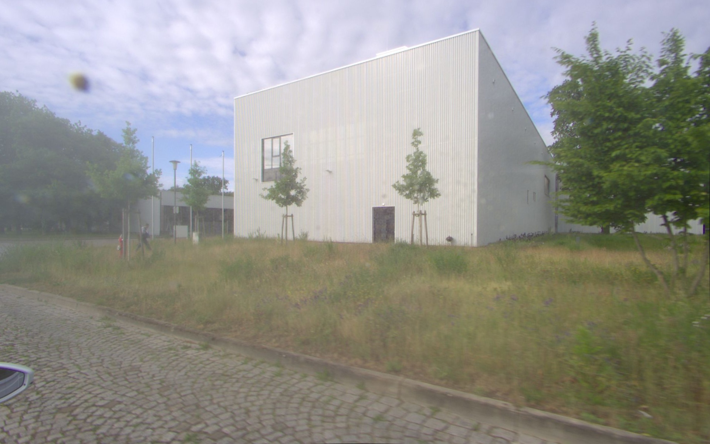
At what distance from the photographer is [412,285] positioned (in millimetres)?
8227

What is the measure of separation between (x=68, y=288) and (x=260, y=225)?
2795 centimetres

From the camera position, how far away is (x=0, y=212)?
137 feet

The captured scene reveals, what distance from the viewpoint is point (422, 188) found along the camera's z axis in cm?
1708

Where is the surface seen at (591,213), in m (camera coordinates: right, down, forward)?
(4.26, -0.27, 6.55)

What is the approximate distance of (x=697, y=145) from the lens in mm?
5093

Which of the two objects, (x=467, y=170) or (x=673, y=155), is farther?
(x=467, y=170)

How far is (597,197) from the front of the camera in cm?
643

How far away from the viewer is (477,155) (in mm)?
24682

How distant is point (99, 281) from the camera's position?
8851 millimetres

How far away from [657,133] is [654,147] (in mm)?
691

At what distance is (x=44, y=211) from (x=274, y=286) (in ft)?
157

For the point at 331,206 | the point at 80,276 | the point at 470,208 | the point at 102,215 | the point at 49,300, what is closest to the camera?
the point at 49,300

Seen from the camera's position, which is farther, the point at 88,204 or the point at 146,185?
the point at 88,204

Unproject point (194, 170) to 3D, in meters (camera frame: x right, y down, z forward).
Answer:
(-11.76, -4.11, 26.51)

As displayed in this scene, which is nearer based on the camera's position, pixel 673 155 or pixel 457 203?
pixel 673 155

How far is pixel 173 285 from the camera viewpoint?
8.41m

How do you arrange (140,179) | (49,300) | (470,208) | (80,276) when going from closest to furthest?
(49,300) < (80,276) < (140,179) < (470,208)

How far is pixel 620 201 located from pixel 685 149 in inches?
42.1

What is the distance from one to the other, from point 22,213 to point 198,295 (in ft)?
173

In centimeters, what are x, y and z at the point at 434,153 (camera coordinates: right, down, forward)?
(572, -526, 2633)

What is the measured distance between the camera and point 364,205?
29.6 meters

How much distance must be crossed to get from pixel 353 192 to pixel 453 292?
924 inches
